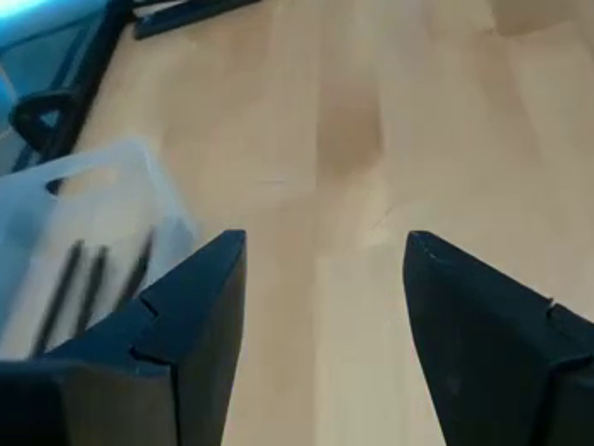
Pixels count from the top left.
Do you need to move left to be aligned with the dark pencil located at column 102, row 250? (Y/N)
Y

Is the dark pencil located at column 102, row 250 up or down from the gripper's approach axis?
Down

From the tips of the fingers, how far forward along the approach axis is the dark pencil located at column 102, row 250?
About 25.1cm

